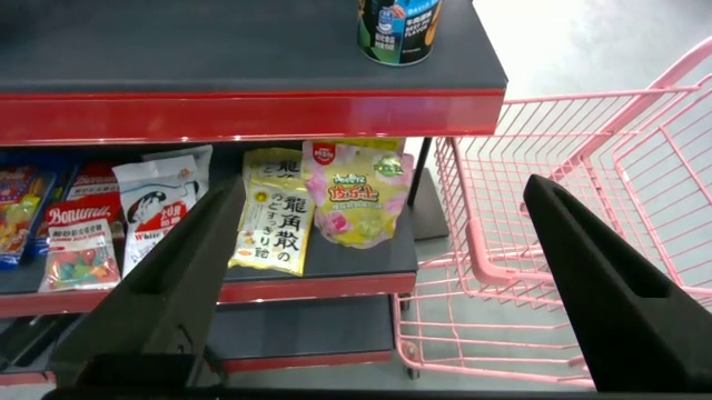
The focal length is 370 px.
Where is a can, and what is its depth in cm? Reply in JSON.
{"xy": [396, 21], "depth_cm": 27.0}
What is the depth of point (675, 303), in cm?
8.0
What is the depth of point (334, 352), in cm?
95.7
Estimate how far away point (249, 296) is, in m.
0.661
